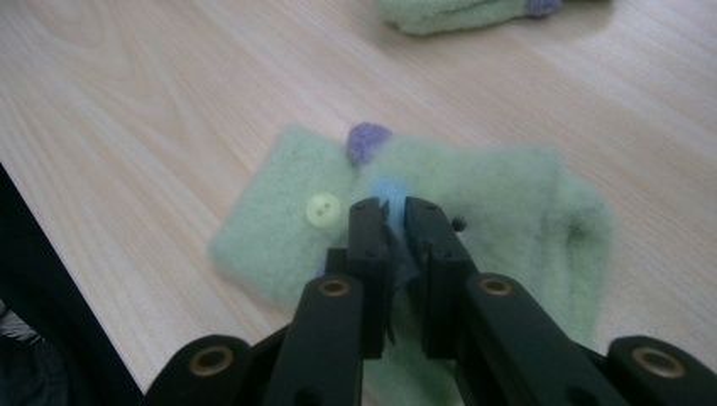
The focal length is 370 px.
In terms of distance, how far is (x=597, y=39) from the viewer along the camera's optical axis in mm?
151

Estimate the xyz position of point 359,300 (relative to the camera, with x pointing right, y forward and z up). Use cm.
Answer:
(0.0, 6.5, -1.7)

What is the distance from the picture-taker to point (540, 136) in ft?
0.449

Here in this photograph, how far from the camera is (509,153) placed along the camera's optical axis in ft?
0.430

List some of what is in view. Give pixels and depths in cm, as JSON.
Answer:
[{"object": "pale button", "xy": [323, 208], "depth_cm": 11.8}]

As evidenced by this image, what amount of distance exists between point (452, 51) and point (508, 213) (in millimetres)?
82

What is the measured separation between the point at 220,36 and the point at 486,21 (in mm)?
120

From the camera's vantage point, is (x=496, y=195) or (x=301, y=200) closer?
(x=496, y=195)

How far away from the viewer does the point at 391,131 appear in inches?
5.60

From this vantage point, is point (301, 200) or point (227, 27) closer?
point (301, 200)

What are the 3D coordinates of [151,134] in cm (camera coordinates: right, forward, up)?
(-8.7, 15.5, 2.9)

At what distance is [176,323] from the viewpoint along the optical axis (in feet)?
0.405

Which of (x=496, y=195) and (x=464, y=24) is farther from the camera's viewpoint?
(x=464, y=24)

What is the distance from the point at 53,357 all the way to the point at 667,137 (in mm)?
314

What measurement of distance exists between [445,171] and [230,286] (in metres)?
0.082

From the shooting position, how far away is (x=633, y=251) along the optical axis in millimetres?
118

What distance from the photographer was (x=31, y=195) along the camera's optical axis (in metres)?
0.149

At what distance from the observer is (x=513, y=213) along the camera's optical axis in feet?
0.365
